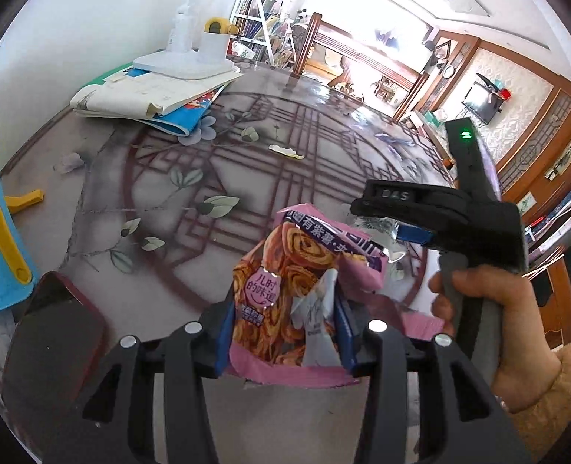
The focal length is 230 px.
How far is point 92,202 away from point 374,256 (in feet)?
0.801

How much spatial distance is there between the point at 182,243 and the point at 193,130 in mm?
171

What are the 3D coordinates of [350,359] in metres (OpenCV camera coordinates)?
(0.022, 0.043, 0.067)

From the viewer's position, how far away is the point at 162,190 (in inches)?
7.86

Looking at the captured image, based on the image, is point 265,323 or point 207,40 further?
point 207,40

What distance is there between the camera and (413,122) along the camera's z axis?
2.999m

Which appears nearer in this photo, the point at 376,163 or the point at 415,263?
the point at 415,263

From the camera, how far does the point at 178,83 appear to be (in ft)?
0.916

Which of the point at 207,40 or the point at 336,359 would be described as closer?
the point at 336,359

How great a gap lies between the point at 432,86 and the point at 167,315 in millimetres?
4839

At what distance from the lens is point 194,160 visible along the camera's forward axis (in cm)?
23.5

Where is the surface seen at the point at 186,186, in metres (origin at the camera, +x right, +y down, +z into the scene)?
(-0.099, -0.045, 0.212)

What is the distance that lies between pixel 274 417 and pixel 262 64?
73.4 cm

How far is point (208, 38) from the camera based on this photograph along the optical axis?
284 mm

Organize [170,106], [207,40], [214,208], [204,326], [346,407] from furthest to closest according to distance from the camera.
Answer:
1. [207,40]
2. [170,106]
3. [214,208]
4. [346,407]
5. [204,326]

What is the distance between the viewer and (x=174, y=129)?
0.243m

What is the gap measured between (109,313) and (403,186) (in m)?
0.236

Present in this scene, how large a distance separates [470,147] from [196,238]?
0.763ft

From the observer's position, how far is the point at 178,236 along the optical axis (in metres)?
0.181

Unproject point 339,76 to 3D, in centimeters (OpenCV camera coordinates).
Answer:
(17.1, -49.0, 58.6)

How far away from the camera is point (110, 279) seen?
0.139 m

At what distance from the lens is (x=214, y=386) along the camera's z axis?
0.127 metres

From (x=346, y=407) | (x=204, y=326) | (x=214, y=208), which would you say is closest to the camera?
(x=204, y=326)
